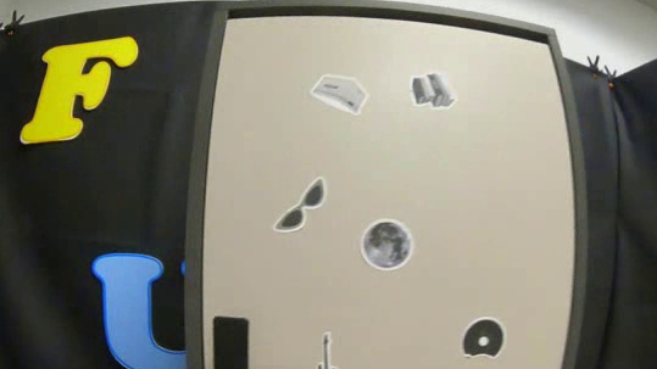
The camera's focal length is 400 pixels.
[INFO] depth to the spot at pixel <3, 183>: 75.0cm
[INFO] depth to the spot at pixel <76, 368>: 66.4cm
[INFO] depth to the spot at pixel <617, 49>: 119.1cm
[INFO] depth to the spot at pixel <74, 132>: 82.3cm
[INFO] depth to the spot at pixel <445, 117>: 39.4cm
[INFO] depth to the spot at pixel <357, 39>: 41.1cm
